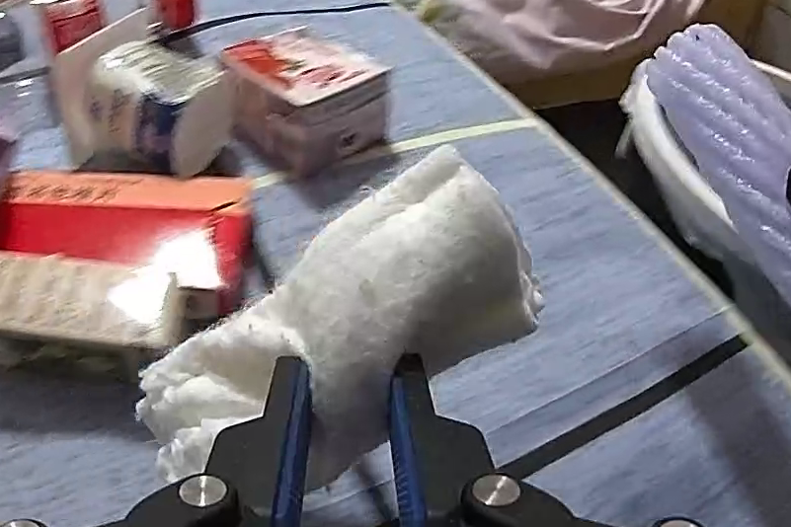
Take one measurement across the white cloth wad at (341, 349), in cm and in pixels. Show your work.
Real span ≈ 3.6 cm
Opposite edges: (285, 273), (385, 408)
Apparent span = sqrt((385 - 285)^2 + (408 - 273)^2) = 168 px
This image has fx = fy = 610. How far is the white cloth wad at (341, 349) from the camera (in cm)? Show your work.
Depth = focal length * real span / apparent span = 610 * 3.6 / 168 = 13.1 cm
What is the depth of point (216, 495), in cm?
7.6
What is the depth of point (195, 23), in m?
0.368
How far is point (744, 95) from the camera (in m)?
0.148
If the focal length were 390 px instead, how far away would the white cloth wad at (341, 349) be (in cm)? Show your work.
Depth = focal length * real span / apparent span = 390 * 3.6 / 168 = 8.4 cm
